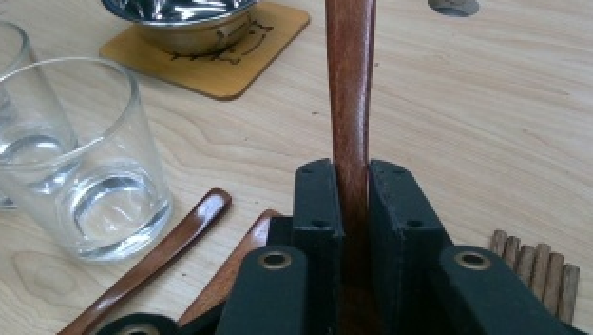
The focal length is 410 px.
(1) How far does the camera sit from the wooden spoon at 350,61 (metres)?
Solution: The depth is 0.096 m.
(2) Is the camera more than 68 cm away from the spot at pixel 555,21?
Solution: No
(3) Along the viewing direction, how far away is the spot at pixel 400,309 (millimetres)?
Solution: I'd estimate 78 mm.
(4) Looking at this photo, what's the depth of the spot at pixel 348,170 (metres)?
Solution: Depth: 0.097 m.
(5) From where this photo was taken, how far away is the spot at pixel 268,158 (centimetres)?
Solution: 27.1 cm.
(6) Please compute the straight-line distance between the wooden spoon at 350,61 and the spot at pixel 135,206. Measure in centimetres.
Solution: The distance is about 15.1 cm.
